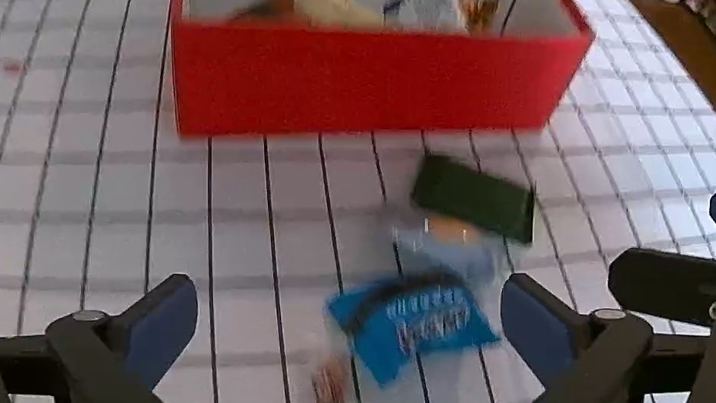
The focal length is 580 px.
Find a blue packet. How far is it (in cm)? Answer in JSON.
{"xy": [392, 318], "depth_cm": 28.7}
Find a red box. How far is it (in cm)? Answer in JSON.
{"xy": [246, 78], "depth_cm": 34.6}
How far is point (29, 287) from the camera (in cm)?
29.8
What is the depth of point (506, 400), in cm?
30.4
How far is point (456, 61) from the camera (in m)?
0.360
